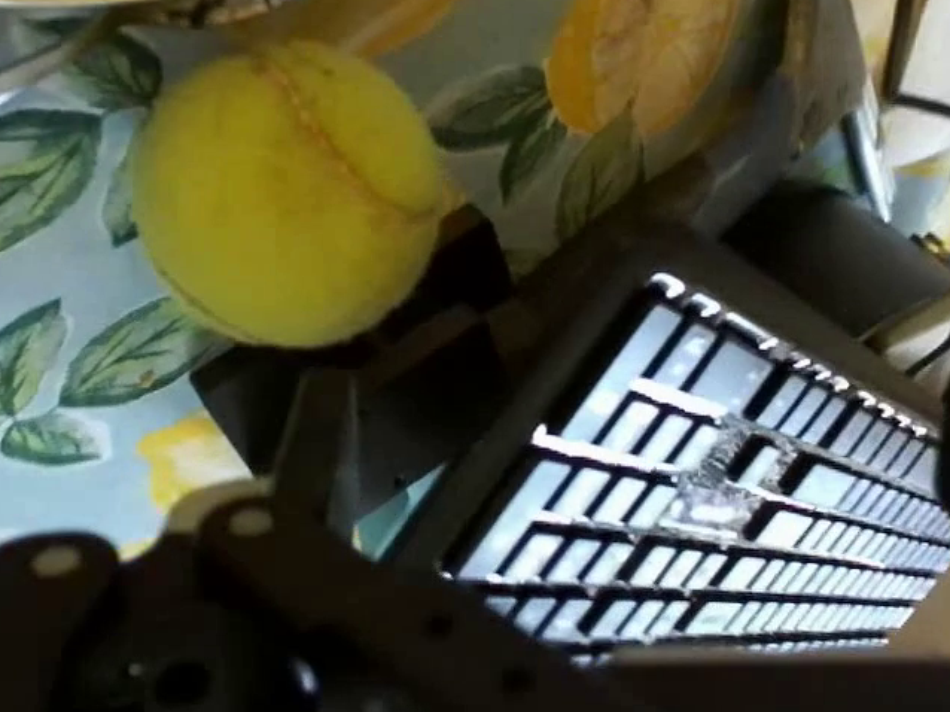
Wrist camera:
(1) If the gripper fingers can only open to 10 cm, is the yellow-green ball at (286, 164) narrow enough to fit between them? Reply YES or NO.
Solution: YES
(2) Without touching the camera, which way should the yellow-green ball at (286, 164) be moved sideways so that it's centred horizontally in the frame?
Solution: right
